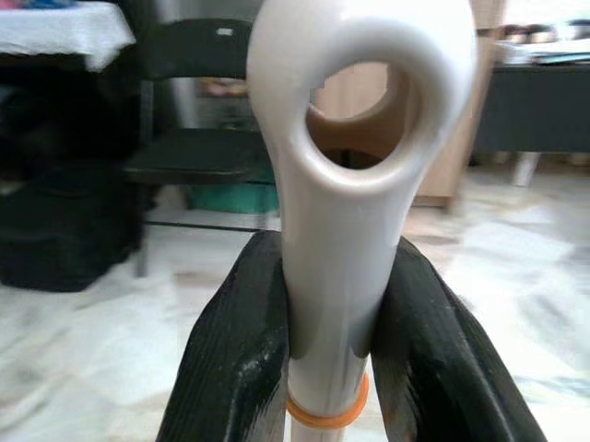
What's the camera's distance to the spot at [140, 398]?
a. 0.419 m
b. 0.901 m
b
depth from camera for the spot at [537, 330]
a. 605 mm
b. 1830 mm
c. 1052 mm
c
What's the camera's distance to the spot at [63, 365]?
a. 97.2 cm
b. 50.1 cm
a
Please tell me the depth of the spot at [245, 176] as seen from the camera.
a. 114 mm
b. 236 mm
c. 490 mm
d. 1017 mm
d
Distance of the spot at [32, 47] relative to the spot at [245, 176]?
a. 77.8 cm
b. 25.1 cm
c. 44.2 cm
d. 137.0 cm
a
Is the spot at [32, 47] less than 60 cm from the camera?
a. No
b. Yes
a
